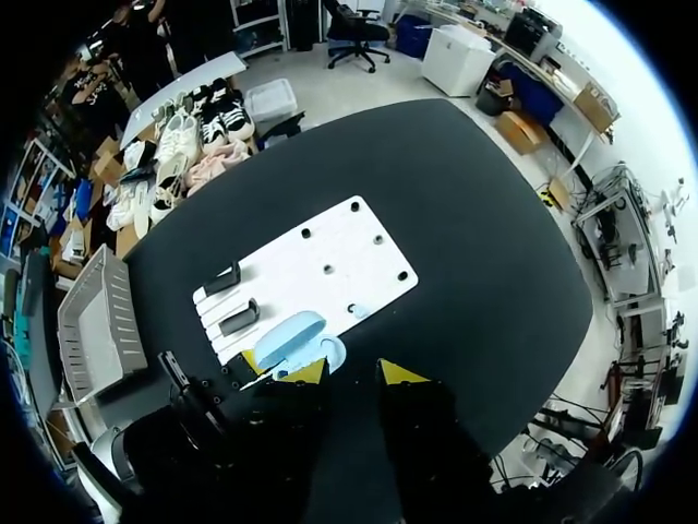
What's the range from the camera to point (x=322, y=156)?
36.2 cm
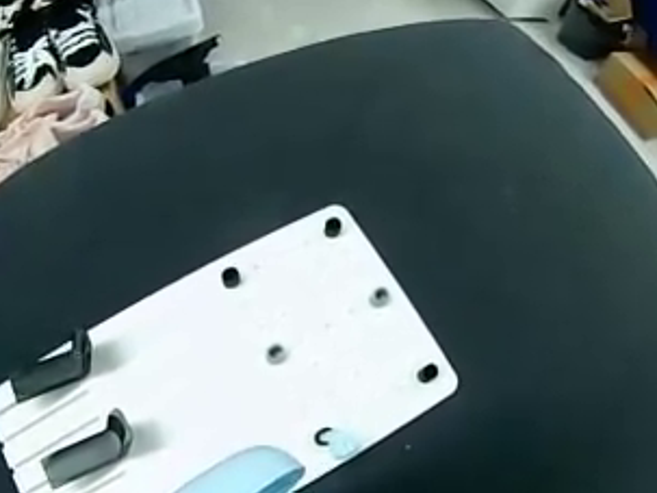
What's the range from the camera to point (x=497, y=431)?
28.7 cm
